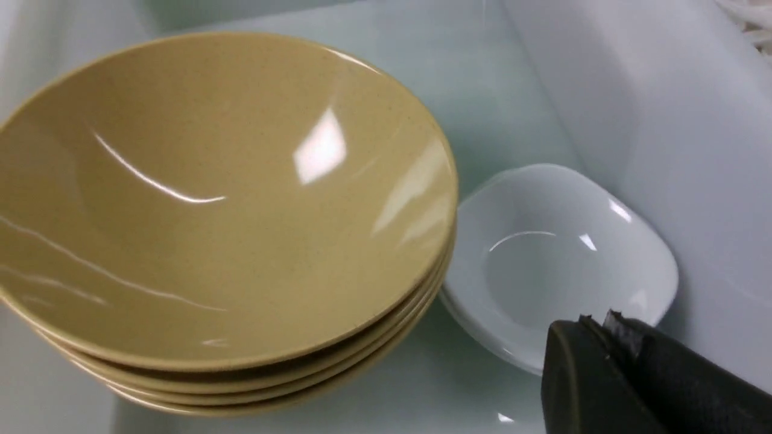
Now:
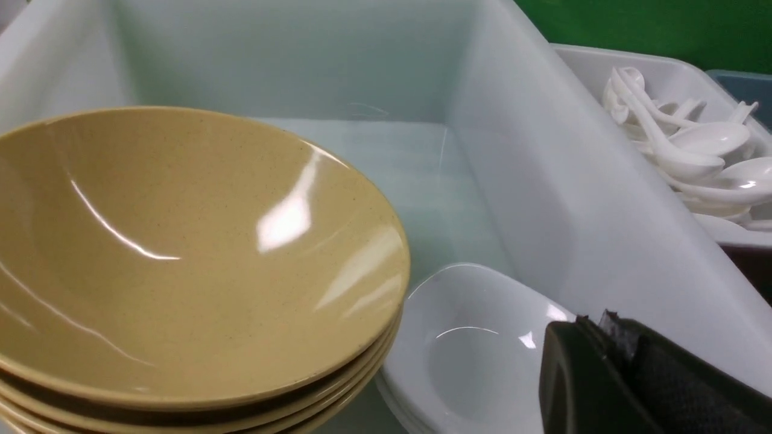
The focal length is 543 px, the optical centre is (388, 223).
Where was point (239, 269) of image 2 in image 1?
[287, 198]
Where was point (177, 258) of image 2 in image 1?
[224, 197]
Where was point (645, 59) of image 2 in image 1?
out of view
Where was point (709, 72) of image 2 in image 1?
out of view
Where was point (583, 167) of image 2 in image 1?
[651, 28]
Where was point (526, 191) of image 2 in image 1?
[585, 62]
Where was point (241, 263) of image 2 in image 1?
[288, 190]
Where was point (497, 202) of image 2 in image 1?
[553, 76]
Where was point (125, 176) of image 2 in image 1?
[155, 120]
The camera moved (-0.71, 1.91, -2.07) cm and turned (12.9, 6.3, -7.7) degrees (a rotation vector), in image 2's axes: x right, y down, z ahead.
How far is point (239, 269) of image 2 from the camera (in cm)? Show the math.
In image 1: (287, 198)
Lens distortion: small
Corrected for the turn = (287, 198) rotated by (-12.9, -6.3, 7.7) degrees = (218, 304)
Parallax in y = 304 − 269 = 35 px
Pixels from centre = 304 − 223 = 81 px
Depth = (focal length × move down − pixels from centre × move ahead) / parallax = (543 × 1.91 − 81 × (-2.07)) / 35 = (1037.13 − (-167.67)) / 35 = 1204.8 / 35 = 34.4 cm
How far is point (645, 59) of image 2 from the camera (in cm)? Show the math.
In image 1: out of view, so can't triangulate
Depth ≈ 69.6 cm
